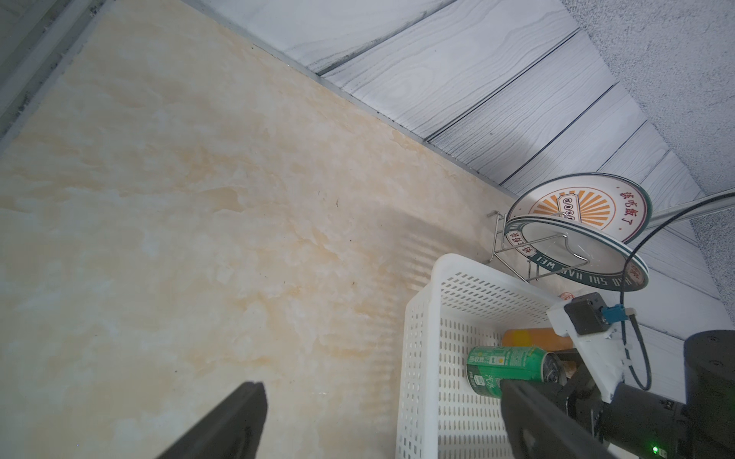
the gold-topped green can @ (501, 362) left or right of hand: Right.
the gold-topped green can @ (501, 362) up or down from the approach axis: Down.
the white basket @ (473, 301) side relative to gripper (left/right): Right.
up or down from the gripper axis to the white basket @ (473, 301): Down.
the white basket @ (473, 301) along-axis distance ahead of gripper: 234 mm.
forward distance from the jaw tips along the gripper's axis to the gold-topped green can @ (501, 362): 172 mm.
